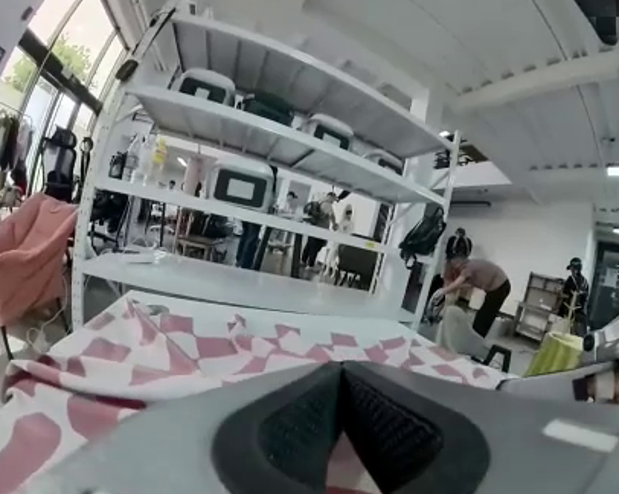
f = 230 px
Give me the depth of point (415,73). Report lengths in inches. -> ~79.6 in
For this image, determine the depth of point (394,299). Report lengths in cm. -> ~209.9 cm
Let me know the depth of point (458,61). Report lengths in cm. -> ~172.3 cm
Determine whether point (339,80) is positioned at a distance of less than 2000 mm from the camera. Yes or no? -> yes
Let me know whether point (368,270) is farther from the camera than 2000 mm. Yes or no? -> yes
